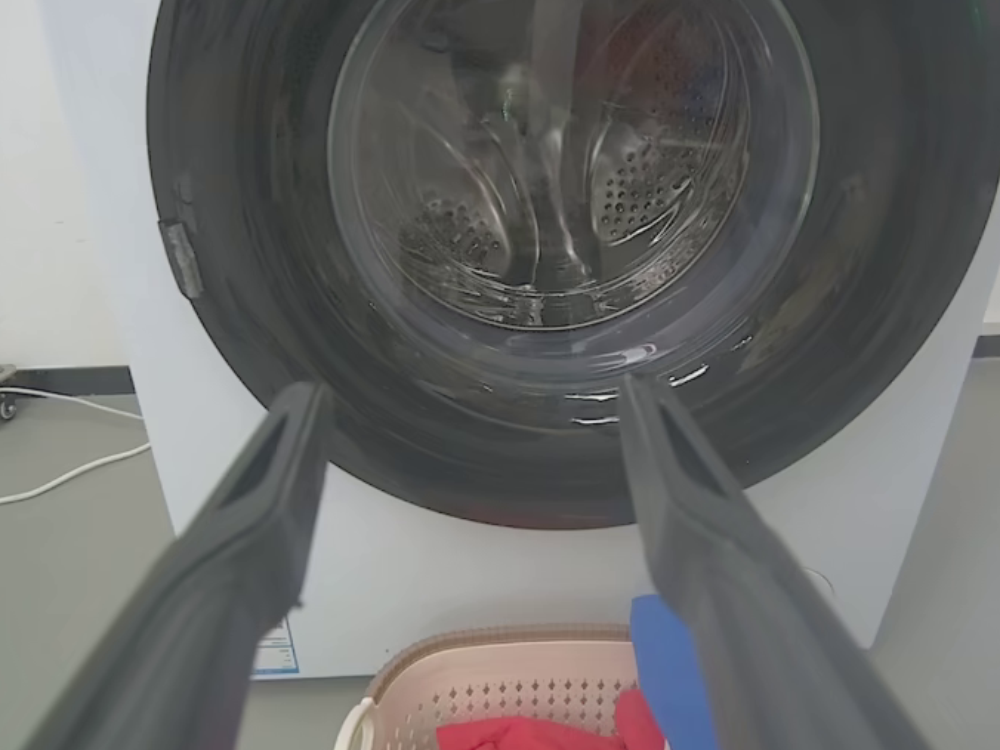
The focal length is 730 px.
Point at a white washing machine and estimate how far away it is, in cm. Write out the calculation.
Pixel: (536, 101)
Opposite edges: (105, 256), (999, 256)
Size in pixels = 999 − 105 = 894 px
Actual size ≈ 59.7 cm
Distance from the camera = focal length × actual size / size in pixels = 730 × 59.7 / 894 = 48.7 cm
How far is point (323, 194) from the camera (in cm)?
45.5
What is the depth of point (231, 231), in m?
0.431
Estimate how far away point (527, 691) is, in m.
0.568
